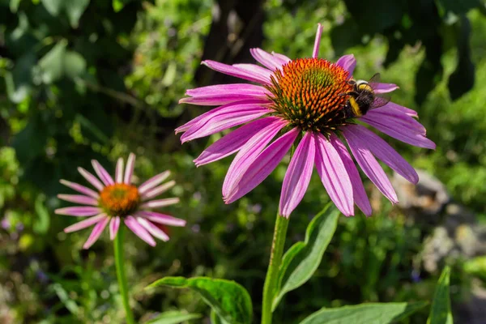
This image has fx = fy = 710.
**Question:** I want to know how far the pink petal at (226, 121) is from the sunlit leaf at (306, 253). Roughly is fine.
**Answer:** 3 in

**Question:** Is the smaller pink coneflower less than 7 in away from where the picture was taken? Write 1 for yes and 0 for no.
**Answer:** 0

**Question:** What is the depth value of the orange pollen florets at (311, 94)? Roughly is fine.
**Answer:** 12 in

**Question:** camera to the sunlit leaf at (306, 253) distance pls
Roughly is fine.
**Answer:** 13 in

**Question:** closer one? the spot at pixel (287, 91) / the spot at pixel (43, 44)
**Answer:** the spot at pixel (287, 91)

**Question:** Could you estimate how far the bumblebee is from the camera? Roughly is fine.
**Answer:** 11 in

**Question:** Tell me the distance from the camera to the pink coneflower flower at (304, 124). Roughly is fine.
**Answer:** 11 in

